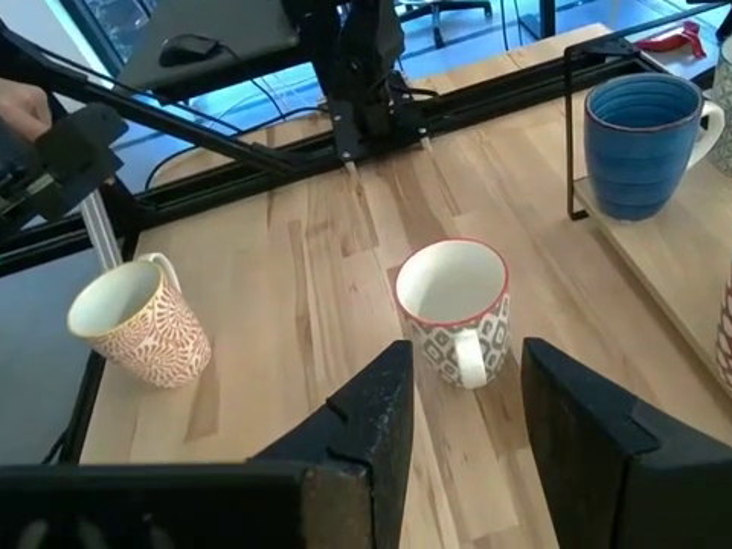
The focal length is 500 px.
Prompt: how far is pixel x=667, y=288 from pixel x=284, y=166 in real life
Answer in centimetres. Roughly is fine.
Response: roughly 50 cm

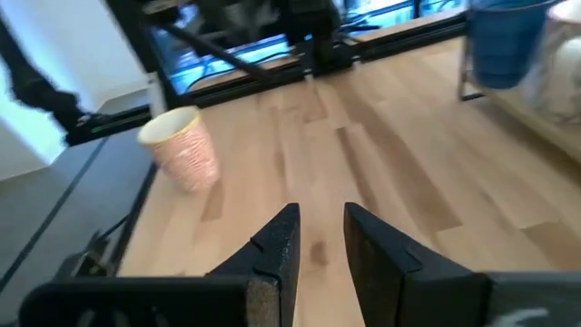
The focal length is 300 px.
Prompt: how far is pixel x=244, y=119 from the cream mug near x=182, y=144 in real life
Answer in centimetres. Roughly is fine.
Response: roughly 21 cm

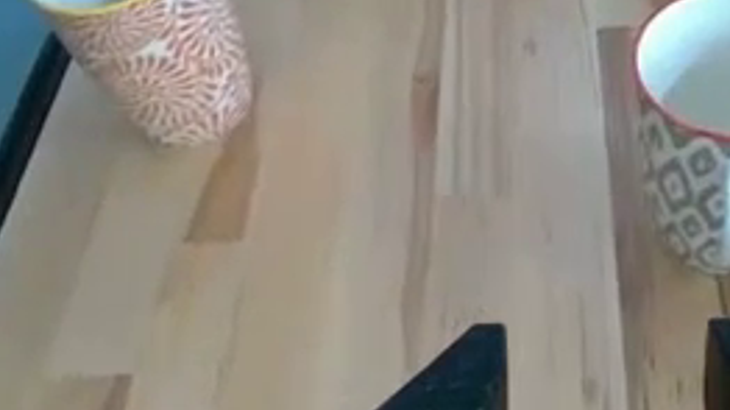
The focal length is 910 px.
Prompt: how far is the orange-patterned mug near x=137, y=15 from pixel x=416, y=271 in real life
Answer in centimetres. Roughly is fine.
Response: roughly 17 cm

